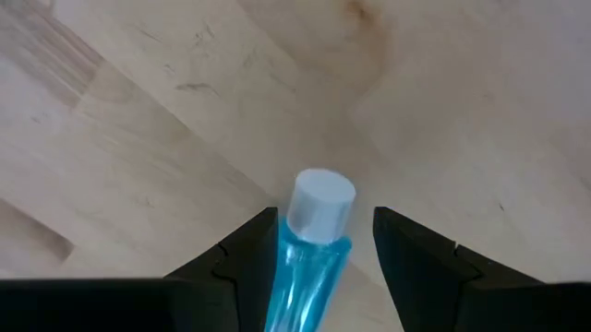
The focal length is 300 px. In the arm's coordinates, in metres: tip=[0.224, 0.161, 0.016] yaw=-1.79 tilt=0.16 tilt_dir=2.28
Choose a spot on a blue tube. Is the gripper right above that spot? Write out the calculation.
Blue tube: at (318, 230)
Where the gripper would land: (325, 197)
Offset right in the picture ≈ -0.003 m
Offset up in the picture ≈ -0.016 m
Picture right, in the arm's axes = (cos(yaw), sin(yaw)) = (cos(-1.79), sin(-1.79)) = (-0.217, -0.976)
Picture up, in the arm's axes = (-sin(yaw), cos(yaw)) = (0.976, -0.217)
Move = offset right · picture right + offset up · picture up = -0.003 · (-0.217, -0.976) + (-0.016) · (0.976, -0.217) = (-0.015, 0.006) m
Goal = tip + move = (0.224, 0.161) + (-0.015, 0.006) = (0.209, 0.167) m
Length of the move = √((-0.015)² + 0.006²) = 0.016 m
Lined up (within 0.02 m)? 0.016 < 0.02, so yes
